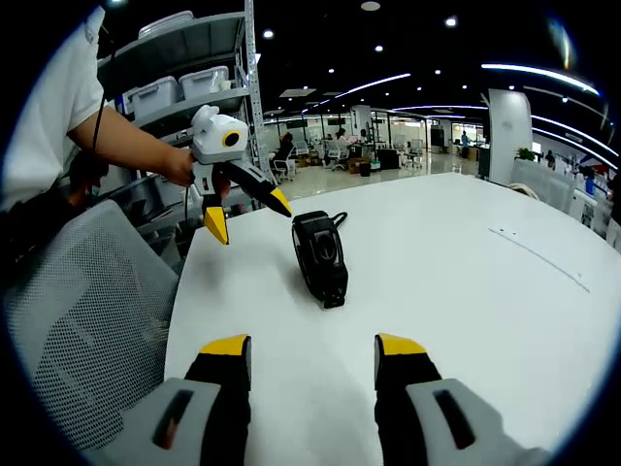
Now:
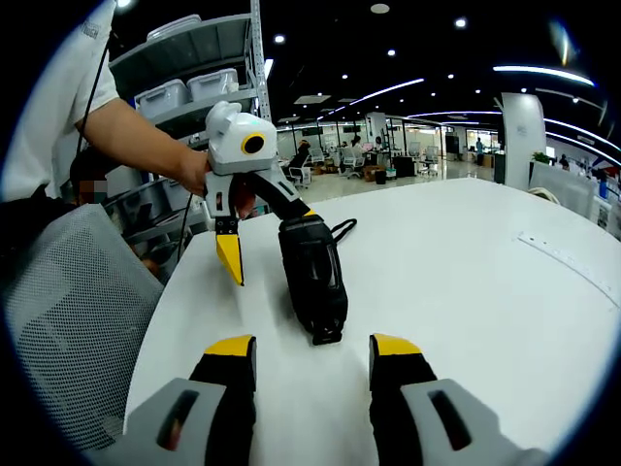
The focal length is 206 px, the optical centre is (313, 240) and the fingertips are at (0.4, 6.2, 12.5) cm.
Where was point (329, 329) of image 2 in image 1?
[336, 295]
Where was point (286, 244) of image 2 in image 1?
[302, 234]
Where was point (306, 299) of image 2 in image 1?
[317, 274]
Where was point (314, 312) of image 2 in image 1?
[323, 283]
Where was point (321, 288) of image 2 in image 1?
[329, 266]
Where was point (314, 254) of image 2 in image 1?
[322, 241]
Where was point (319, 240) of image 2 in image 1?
[327, 230]
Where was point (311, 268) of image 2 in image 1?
[324, 250]
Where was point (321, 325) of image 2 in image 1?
[329, 293]
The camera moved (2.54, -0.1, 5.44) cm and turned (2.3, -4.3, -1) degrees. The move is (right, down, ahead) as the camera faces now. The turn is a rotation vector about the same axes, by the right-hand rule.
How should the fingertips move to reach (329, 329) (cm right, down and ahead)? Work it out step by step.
Same point in image 1: (336, 295)
Lens distortion: too large to triangulate
Depth ≈ 15.1 cm
Right of the camera ≈ 1.2 cm
Down from the camera ≈ 7.0 cm
From the fingertips = (right, down, depth) - fingertips = (1.2, 7.0, 15.1) - (0.4, 6.2, 12.5) = (0.8, 0.8, 2.6) cm
If I closed now, would that point be between the fingertips? no
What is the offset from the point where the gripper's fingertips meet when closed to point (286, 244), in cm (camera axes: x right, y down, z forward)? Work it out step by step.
Same point in image 1: (302, 234)
Lens distortion: small
Without the rotation = (302, 234) rotated by (-2.3, 4.3, 1) degrees = (318, 242)
Parallax in x = 318 - 286 = 32 px
Pixels from centre = 318 - 313 = 5 px
Depth = (focal length * move right - pixels from centre * move ahead) / parallax = (206 * 2.54 - 5 * 5.44) / 32 = (523.24 - 27.2) / 32 = 496.04 / 32 = 15.5 cm
Right of the camera = (x - centre x) * depth / focal length = (286 - 313) * 15.5 / 206 = -2.0 cm
Down from the camera = (y - centre y) * depth / focal length = (244 - 240) * 15.5 / 206 = 0.3 cm
From the fingertips = (right, down, depth) - fingertips = (-2.0, 0.3, 15.5) - (0.4, 6.2, 12.5) = (-2.4, -5.9, 3.0) cm
If I closed now, would that point be between the fingertips? no
